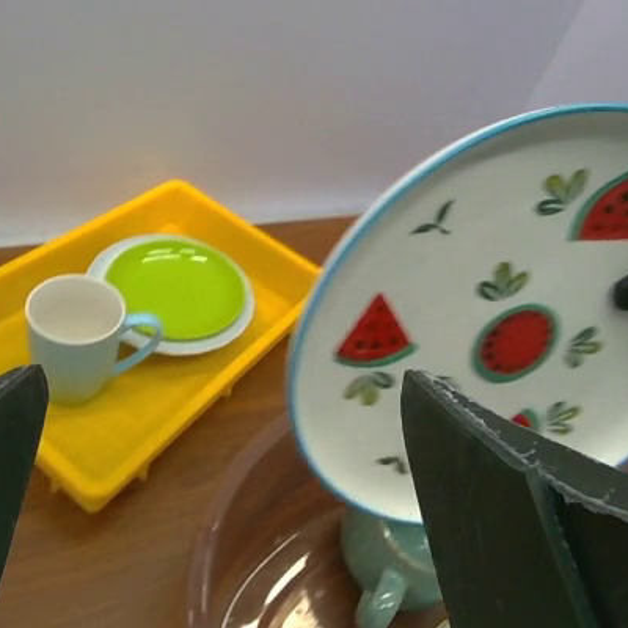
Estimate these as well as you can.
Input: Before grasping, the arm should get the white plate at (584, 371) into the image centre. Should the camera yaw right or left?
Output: right
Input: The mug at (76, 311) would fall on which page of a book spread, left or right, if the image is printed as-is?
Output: left
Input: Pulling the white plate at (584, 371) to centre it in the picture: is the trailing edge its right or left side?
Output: right
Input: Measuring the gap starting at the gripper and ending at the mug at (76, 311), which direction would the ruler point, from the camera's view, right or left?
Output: left
